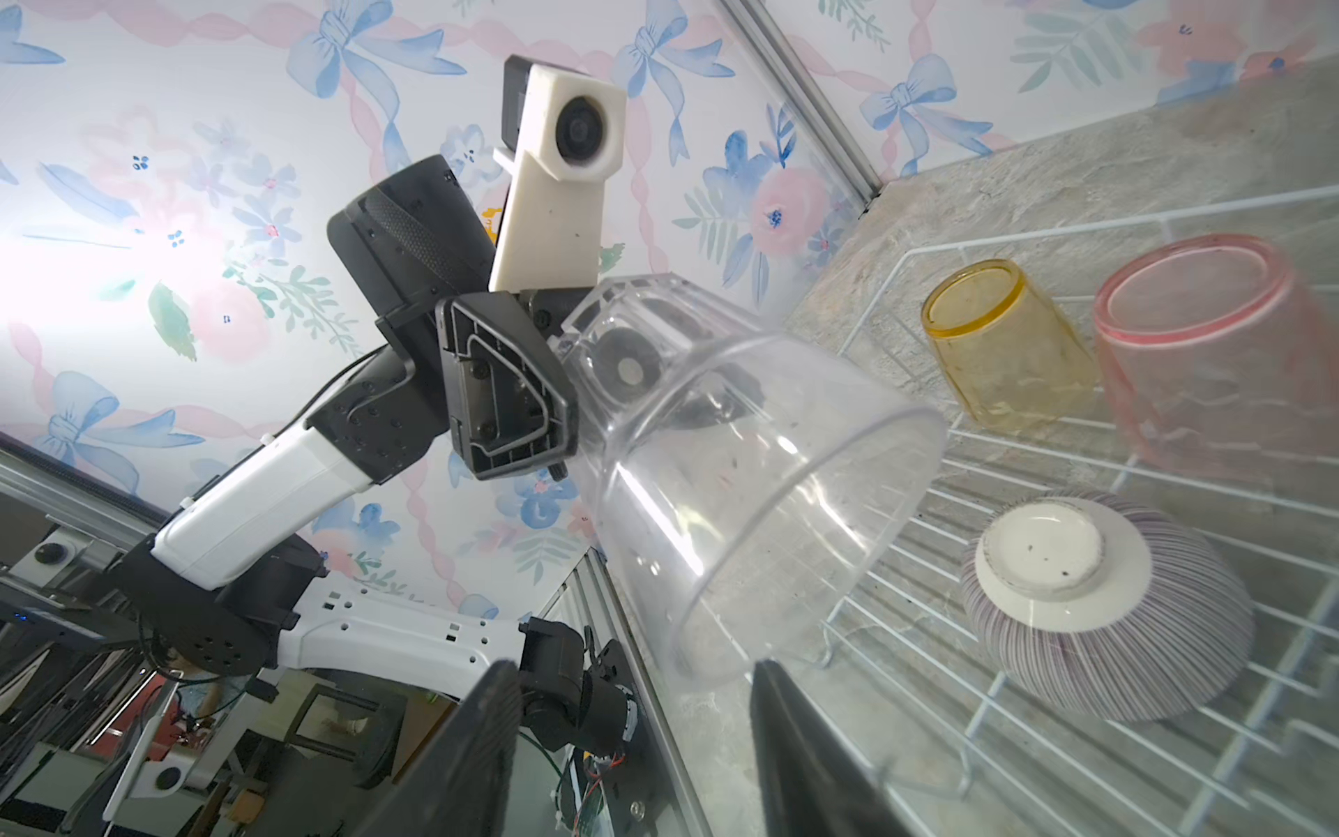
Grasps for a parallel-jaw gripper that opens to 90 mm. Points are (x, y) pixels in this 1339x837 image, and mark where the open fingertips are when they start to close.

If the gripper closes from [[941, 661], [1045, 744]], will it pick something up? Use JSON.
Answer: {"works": false, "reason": "finger_hits_object"}

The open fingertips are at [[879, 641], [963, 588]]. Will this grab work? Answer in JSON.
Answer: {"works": false, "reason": "misses"}

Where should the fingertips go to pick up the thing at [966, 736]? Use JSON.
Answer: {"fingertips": [[925, 726], [1028, 669]]}

